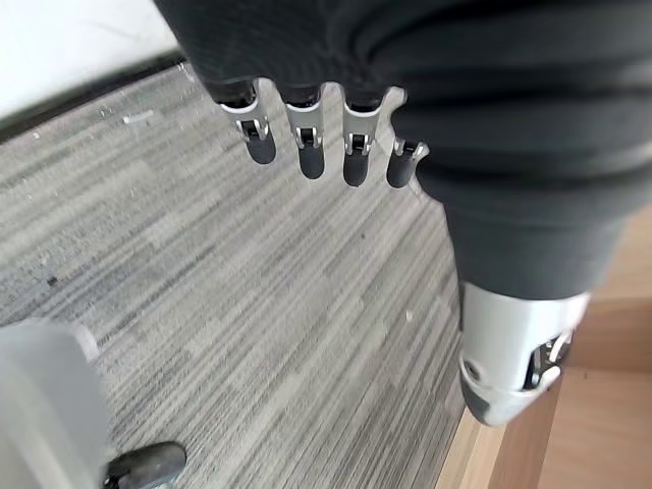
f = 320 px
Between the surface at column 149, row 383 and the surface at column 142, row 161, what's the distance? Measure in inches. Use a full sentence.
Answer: Between the surface at column 149, row 383 and the surface at column 142, row 161, the distance is 15.7 inches.
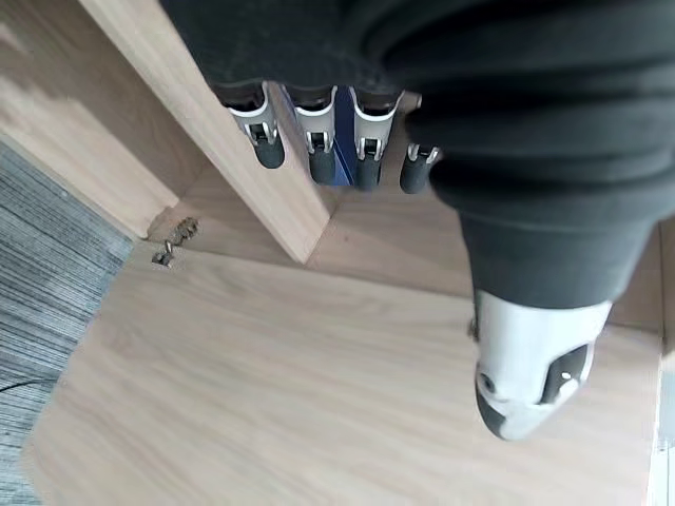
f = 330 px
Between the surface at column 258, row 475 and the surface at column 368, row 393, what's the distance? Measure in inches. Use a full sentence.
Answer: Between the surface at column 258, row 475 and the surface at column 368, row 393, the distance is 6.3 inches.
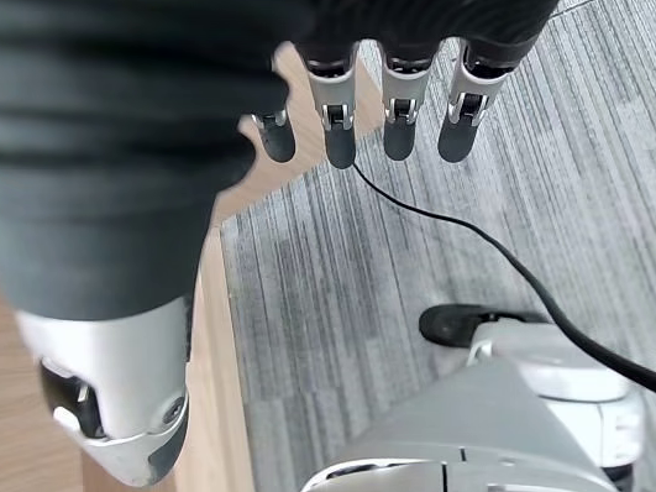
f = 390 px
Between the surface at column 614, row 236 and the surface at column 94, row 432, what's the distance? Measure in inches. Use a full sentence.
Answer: Between the surface at column 614, row 236 and the surface at column 94, row 432, the distance is 25.5 inches.
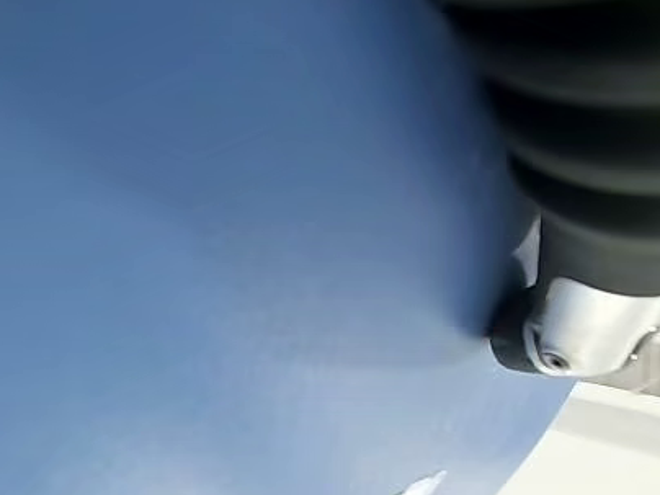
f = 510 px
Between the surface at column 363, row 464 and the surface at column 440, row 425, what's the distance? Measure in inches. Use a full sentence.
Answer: Between the surface at column 363, row 464 and the surface at column 440, row 425, the distance is 0.9 inches.
